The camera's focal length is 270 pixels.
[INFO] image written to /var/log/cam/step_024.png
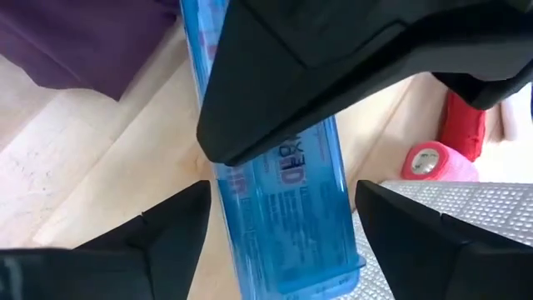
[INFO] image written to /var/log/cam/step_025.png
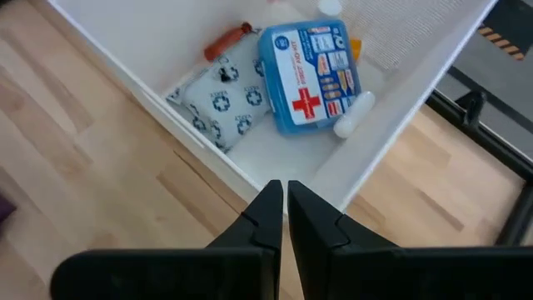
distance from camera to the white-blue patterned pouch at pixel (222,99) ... 38.6 cm
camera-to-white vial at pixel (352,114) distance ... 37.9 cm
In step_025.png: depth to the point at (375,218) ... 40.0 cm
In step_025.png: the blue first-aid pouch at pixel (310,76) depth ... 38.5 cm
